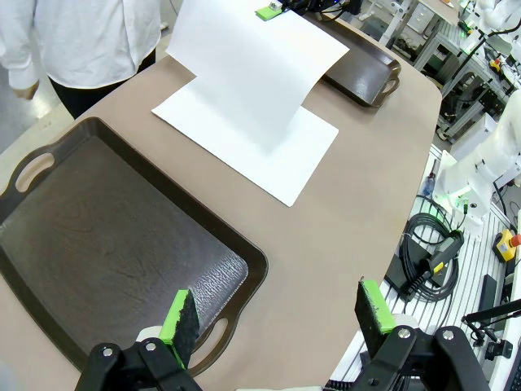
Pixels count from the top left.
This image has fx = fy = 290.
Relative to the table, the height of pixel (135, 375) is 0.30 meters.
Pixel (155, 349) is 0.30 meters above the table.
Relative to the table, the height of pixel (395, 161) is 0.00 meters.
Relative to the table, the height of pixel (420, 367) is 0.32 meters.
